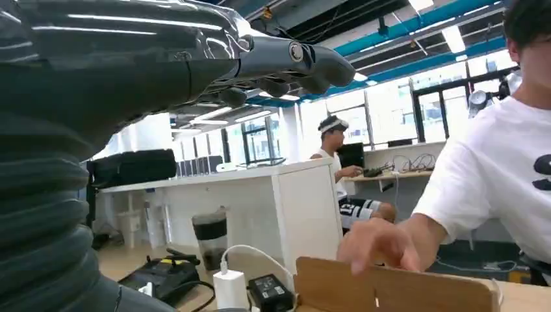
depth at the surface at (171, 168): 1062mm
